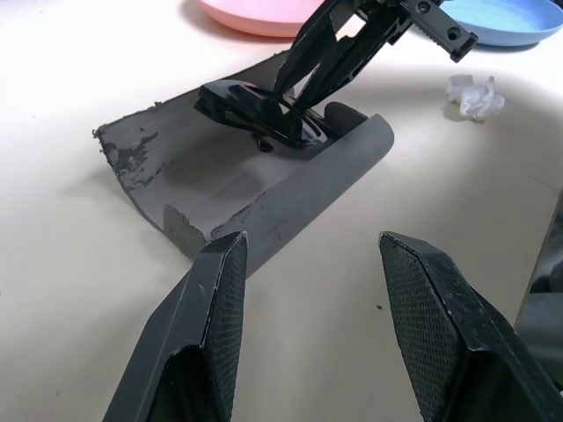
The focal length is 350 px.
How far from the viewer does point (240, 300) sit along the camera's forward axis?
0.090 meters

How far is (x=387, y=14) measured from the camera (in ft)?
0.577

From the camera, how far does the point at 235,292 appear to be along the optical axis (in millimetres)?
84

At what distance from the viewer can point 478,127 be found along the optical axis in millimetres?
282

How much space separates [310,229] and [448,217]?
3.42 inches

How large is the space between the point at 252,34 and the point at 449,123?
0.721 ft

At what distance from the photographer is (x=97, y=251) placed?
0.178 meters

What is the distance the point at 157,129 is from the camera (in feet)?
0.651

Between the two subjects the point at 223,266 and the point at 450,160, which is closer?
the point at 223,266

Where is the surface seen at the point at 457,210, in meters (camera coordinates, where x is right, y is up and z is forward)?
(0.110, 0.001, 0.216)

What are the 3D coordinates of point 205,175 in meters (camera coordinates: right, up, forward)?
(-0.048, 0.023, 0.217)

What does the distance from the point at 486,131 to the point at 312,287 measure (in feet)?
0.695

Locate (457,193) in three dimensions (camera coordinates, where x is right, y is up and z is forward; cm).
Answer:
(11.6, 1.2, 22.7)

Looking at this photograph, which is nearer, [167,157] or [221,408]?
[221,408]

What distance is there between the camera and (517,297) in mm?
180

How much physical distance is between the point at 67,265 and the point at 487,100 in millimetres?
323

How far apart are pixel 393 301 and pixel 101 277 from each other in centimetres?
14.0

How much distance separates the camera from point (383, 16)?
0.579 feet

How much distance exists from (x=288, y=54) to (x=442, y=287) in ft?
0.539

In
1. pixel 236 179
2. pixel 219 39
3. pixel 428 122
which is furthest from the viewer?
pixel 219 39

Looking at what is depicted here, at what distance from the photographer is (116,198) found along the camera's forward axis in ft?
0.664

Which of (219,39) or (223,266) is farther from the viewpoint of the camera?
(219,39)

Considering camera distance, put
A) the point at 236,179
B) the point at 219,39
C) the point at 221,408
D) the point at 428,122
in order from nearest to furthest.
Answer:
the point at 221,408
the point at 236,179
the point at 428,122
the point at 219,39
